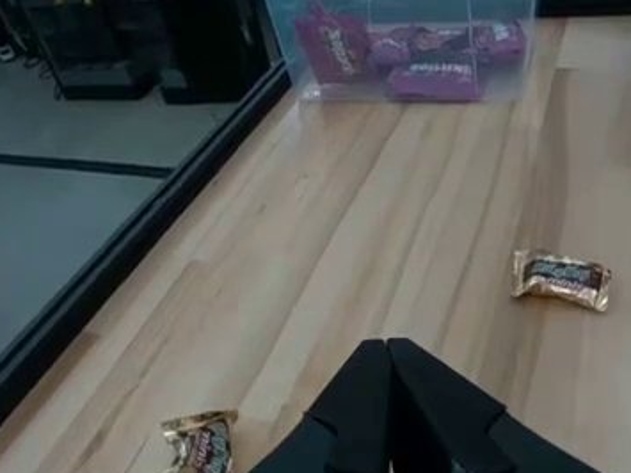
Relative to the camera, point [18, 299] sits at a depth of 182 cm.
Along the camera's viewing axis, point [260, 425] is 29 cm out.
Point [11, 127] lies at roughly 290 cm from the camera.
The camera's distance to point [356, 32] comes out to 50 cm.
In this image, the depth of point [219, 422] is roughly 28 cm.
Point [221, 447] appears at a camera distance of 27 cm.
The depth of point [84, 32] is 276 cm.
